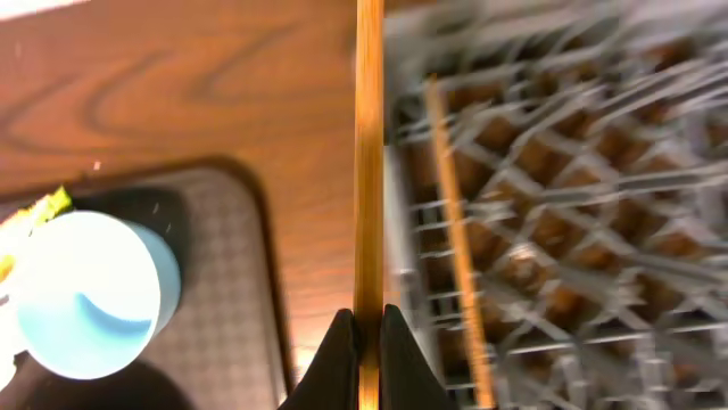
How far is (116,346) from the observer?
0.29 m

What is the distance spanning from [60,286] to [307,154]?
234 mm

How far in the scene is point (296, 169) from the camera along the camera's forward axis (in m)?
0.30

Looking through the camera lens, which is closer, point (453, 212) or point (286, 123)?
point (453, 212)

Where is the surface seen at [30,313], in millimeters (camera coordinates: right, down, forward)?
(-254, 85, 281)

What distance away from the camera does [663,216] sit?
25.5cm

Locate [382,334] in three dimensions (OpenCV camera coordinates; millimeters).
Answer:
(5, 28, 80)

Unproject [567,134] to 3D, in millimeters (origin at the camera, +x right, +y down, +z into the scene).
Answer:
(153, -51, 272)

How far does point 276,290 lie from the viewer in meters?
0.30

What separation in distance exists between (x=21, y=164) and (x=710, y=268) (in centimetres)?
56.2

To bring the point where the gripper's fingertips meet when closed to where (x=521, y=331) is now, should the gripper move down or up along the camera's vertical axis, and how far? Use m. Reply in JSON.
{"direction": "down", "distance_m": 0.059}

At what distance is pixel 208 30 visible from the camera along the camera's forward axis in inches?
12.38

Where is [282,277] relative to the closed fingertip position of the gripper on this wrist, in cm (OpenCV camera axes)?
(-6.4, 2.6, 20.7)

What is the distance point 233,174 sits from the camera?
0.31 m

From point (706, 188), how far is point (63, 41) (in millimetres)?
529

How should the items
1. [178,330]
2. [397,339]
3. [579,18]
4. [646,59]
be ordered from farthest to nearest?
[178,330], [646,59], [579,18], [397,339]

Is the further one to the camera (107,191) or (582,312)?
(107,191)

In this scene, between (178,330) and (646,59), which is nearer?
(646,59)

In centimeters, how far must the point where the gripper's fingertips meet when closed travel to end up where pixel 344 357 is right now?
2.7

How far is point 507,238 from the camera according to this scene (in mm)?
275

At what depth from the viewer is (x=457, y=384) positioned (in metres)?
0.27

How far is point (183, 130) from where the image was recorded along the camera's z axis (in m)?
0.32

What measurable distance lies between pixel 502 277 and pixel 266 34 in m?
0.27

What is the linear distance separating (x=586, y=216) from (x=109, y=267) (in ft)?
1.25

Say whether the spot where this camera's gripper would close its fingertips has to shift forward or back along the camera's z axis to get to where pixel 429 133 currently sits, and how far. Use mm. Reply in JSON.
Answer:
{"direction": "forward", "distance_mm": 179}

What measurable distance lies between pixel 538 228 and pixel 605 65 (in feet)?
0.41

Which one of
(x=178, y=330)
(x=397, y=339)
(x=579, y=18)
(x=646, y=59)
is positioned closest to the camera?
(x=397, y=339)
